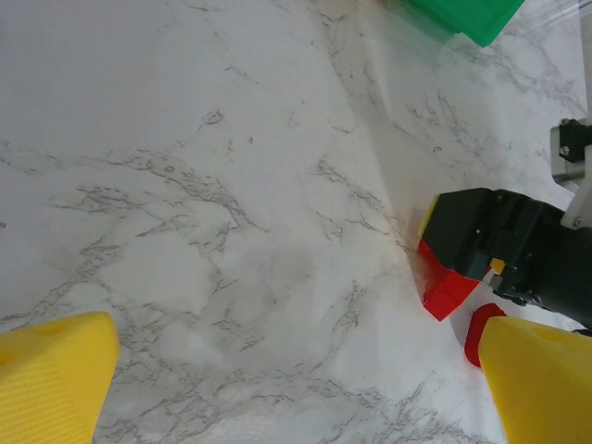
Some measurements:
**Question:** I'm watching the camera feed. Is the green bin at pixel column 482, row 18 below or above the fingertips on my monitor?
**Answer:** above

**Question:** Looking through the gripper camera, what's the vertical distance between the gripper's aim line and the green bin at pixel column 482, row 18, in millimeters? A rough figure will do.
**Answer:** up 72

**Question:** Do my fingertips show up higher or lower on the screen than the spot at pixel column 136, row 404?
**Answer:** higher

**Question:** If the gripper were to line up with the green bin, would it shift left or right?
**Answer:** right

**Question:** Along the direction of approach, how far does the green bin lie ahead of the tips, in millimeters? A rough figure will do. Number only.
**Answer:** 333

